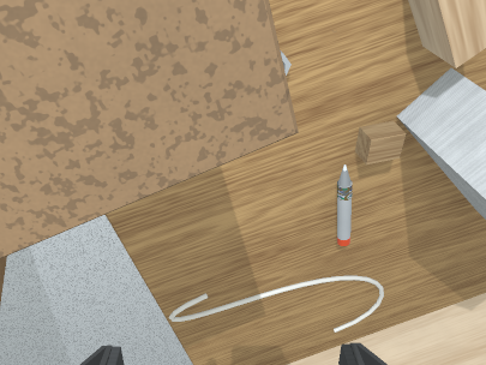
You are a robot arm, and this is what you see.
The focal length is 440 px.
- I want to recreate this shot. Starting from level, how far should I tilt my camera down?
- around 49°
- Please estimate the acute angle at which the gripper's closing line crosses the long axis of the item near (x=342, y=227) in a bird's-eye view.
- around 81°
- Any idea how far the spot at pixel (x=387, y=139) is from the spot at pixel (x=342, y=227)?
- around 11cm
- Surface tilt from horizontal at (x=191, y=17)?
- around 0°
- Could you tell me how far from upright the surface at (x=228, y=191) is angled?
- around 90°
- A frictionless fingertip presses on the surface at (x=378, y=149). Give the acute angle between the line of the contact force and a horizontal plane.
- around 90°
